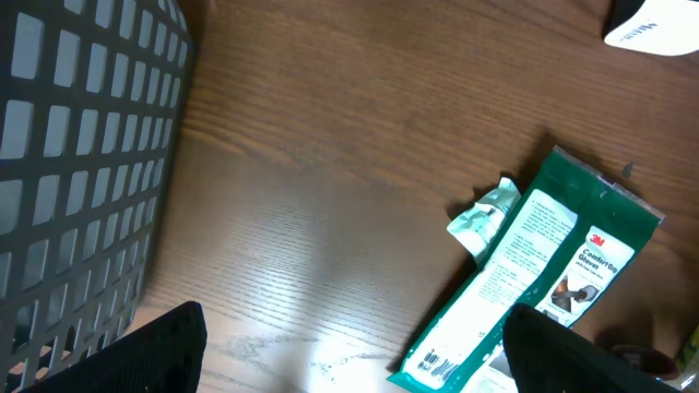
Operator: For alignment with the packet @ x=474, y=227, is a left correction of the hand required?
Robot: No
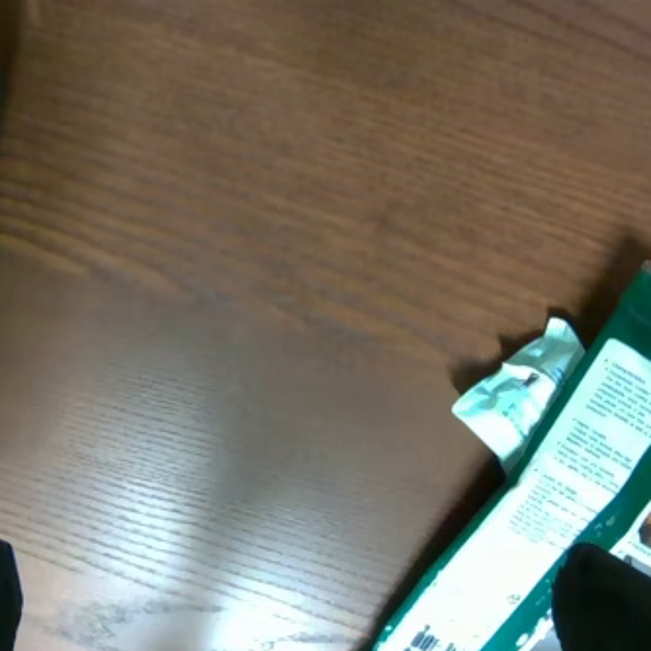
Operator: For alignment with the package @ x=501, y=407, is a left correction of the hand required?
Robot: No
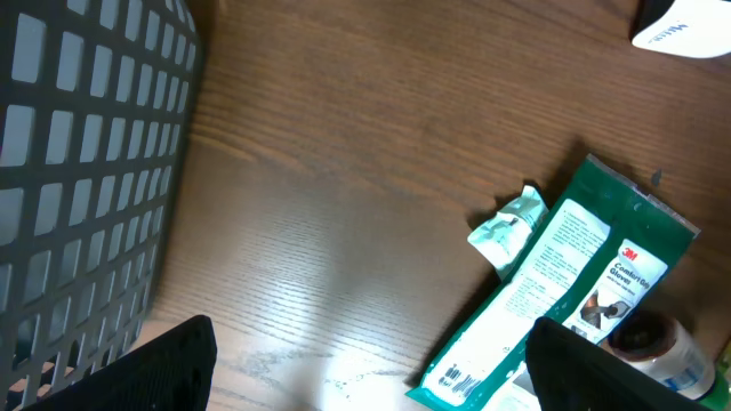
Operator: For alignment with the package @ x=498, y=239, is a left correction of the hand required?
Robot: No
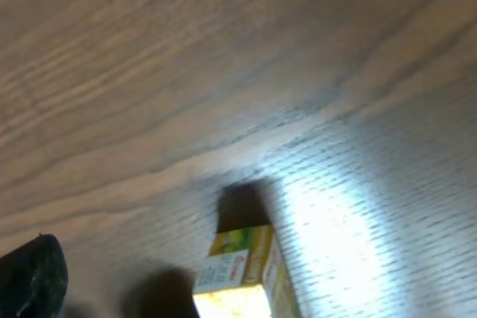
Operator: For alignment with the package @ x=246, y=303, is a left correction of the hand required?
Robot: Yes
